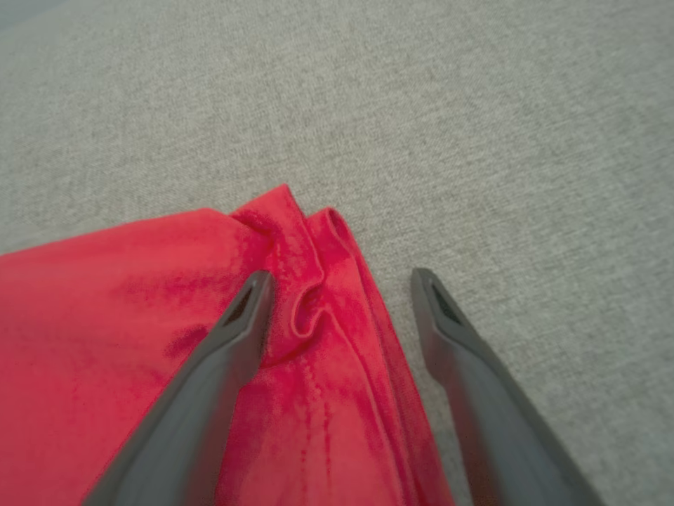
**Question:** In terms of depth, which comes first from the camera: the surface at (453, 395) or the surface at (26, 354)?
**Answer:** surface at (453, 395)

**Question:** In terms of depth, which comes first from the camera: the surface at (238, 212) or the surface at (495, 336)?
**Answer:** surface at (495, 336)

**Question:** In terms of depth, which comes first from the camera: the surface at (430, 82) or the surface at (535, 297)?
**Answer:** surface at (535, 297)

**Question:** What distance is there between the surface at (495, 336) and the surface at (453, 395) (cm)? Number only.
**Answer:** 2.4

**Question:** How far away from the viewer does the surface at (396, 304) sit (cm)? Number only.
**Answer:** 9.7

**Question:** What's the straight distance from the surface at (430, 82) over to the surface at (396, 304) (cm)? Number only.
**Answer:** 8.5

**Question:** Checking: how far is the surface at (535, 297) from the surface at (26, 354) (cm)? Number only.
**Answer:** 15.2

